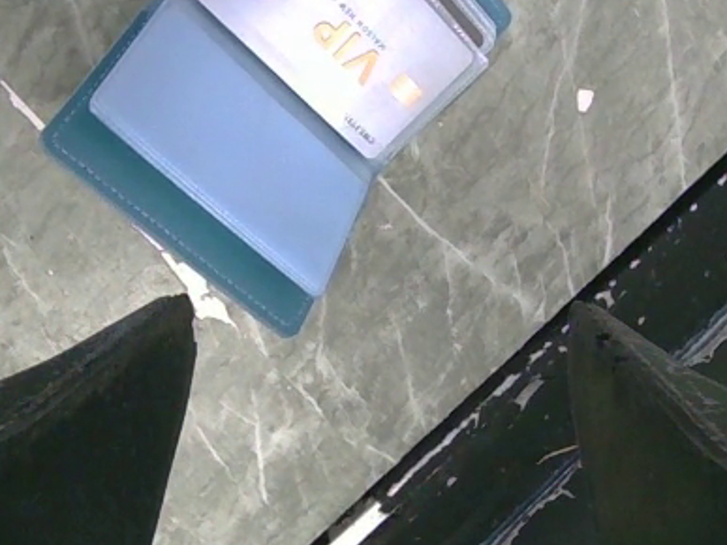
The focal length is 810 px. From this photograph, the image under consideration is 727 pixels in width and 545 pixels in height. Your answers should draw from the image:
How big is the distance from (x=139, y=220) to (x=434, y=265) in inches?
5.22

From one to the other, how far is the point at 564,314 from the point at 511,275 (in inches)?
1.49

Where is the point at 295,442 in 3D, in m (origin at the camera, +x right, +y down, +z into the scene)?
(-0.027, 0.069, 0.340)

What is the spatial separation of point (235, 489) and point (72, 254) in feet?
0.39

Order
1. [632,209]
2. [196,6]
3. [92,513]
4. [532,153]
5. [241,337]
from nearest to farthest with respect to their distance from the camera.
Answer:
[92,513] < [196,6] < [241,337] < [532,153] < [632,209]

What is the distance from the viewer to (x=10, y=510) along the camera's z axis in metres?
0.09

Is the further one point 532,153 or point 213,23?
point 532,153

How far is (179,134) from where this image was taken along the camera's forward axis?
0.809ft

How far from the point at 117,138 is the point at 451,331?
6.69 inches

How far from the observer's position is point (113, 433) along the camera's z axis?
0.371 feet

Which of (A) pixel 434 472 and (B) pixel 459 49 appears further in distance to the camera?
(A) pixel 434 472

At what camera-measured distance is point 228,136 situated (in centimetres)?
26.0

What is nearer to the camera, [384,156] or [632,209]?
[384,156]

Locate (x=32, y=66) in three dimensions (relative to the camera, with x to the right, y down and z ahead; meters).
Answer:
(-0.107, -0.067, 0.264)

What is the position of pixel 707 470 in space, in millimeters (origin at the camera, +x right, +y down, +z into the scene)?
(34, 19, 78)

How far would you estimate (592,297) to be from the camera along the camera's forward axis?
374 mm

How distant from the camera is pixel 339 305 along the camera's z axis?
329mm

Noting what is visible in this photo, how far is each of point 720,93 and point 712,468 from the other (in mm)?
334

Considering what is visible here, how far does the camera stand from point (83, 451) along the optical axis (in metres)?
0.10

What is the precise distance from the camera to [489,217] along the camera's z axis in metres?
0.34

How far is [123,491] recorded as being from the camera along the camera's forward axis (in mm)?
117

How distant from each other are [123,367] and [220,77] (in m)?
0.17

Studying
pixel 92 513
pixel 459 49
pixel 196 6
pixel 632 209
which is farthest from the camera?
pixel 632 209
